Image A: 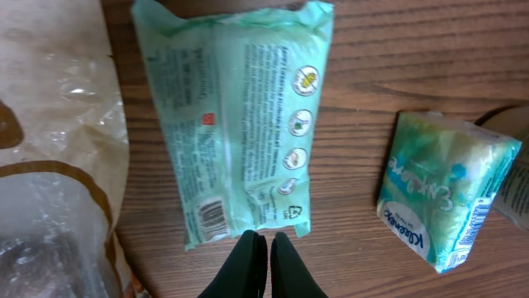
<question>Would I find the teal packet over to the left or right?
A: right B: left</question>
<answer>A</answer>
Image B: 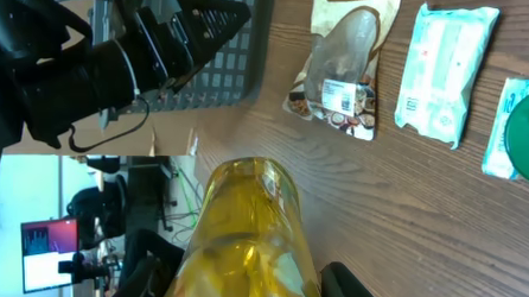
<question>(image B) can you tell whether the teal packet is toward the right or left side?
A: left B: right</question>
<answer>B</answer>
